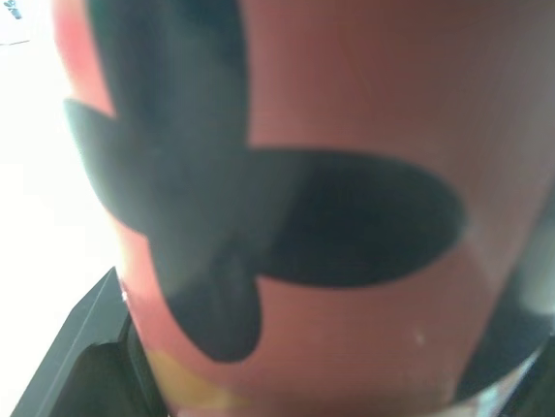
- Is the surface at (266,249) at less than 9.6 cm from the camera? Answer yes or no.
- Yes
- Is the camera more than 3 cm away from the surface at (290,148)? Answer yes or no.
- Yes
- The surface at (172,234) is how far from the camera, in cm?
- Looks like 6.5 cm.
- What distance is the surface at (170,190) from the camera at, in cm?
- Roughly 6.1 cm from the viewpoint.
